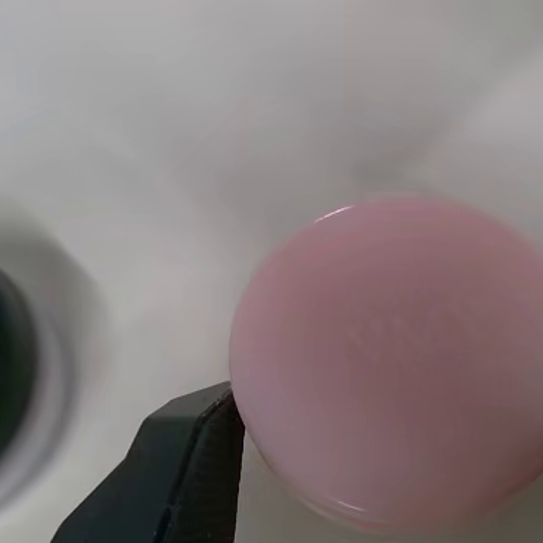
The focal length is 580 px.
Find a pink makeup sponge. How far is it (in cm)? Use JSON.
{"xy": [407, 353], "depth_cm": 8.3}
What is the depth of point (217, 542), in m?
0.08
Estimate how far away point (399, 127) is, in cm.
12.4
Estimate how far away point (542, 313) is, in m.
0.09
